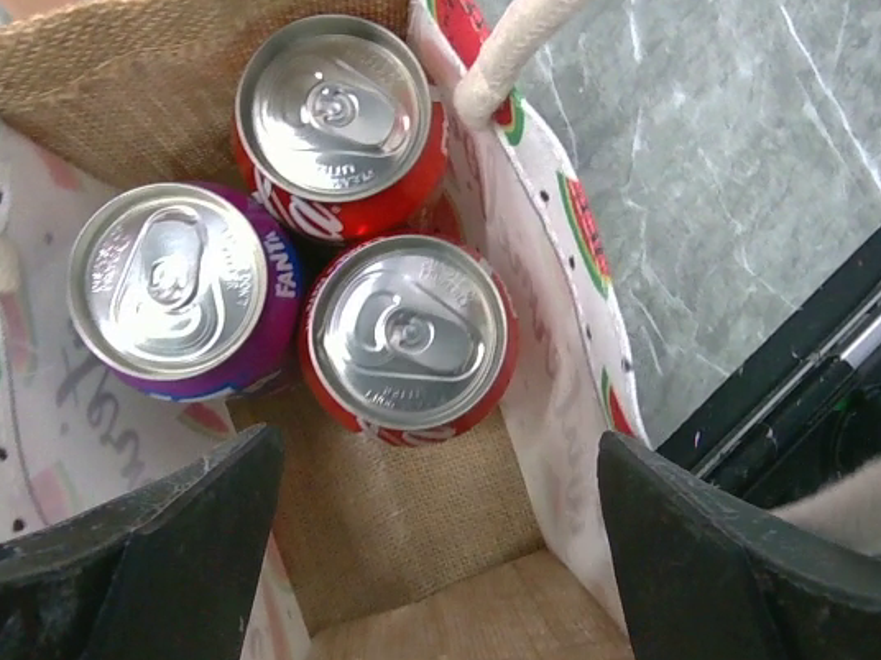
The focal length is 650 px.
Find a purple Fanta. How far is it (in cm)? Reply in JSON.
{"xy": [170, 286], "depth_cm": 17.3}
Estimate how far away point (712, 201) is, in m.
0.304
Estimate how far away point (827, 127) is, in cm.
30.9
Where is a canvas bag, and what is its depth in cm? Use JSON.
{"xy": [137, 64], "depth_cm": 16.5}
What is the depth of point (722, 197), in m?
0.304
